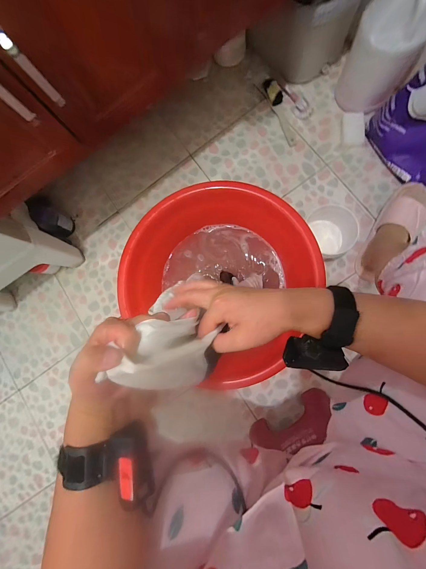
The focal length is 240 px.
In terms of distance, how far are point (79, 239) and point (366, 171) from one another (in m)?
0.962

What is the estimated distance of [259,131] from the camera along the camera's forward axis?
785 mm

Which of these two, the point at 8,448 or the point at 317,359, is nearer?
the point at 317,359

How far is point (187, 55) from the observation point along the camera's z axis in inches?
31.48

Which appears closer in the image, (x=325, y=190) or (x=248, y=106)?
(x=325, y=190)

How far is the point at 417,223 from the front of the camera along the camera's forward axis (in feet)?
1.982

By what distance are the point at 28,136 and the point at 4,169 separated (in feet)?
0.258

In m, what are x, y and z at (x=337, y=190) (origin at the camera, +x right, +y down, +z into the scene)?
(0.383, -0.288, 0.738)

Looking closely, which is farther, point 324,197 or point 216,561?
point 324,197

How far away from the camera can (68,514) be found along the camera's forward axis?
9.07 inches

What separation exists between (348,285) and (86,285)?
0.830m

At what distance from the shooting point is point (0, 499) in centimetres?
79.8

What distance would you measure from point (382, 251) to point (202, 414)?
0.672 meters

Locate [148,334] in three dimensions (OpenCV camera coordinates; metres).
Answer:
(-0.060, 0.047, 0.224)

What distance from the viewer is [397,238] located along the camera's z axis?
57.8cm

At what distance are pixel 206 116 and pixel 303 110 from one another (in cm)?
32.1

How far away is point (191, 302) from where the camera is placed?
298 millimetres

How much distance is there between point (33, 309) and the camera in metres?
0.841

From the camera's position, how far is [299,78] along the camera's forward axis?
0.759m

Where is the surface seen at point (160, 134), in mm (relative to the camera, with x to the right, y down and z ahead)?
(-179, -513, 822)

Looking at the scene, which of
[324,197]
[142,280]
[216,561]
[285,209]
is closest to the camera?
[216,561]

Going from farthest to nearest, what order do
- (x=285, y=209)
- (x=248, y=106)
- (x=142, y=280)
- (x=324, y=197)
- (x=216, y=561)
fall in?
(x=248, y=106), (x=324, y=197), (x=142, y=280), (x=285, y=209), (x=216, y=561)

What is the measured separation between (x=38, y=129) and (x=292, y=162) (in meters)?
0.663
